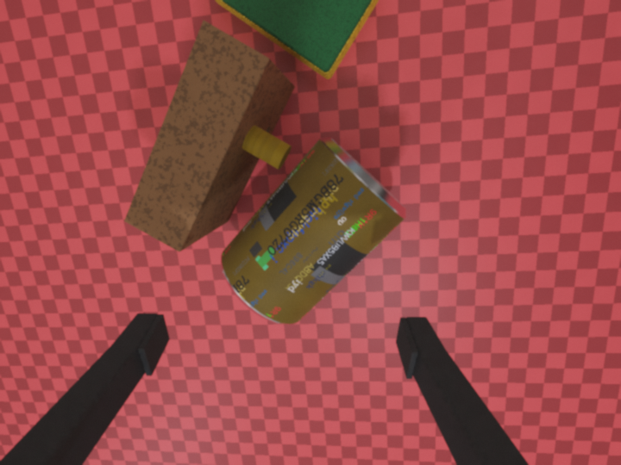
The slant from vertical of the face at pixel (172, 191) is 90 deg.
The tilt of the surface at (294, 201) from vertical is 53 deg.
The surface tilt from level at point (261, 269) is 15 deg.
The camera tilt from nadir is 16 deg.
